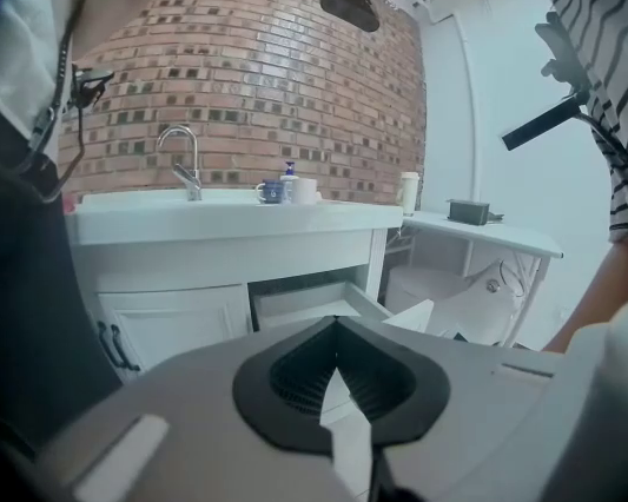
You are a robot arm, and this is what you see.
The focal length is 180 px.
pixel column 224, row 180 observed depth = 638 mm
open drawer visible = yes
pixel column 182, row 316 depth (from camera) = 296 mm
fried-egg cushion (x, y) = fried-egg cushion not found
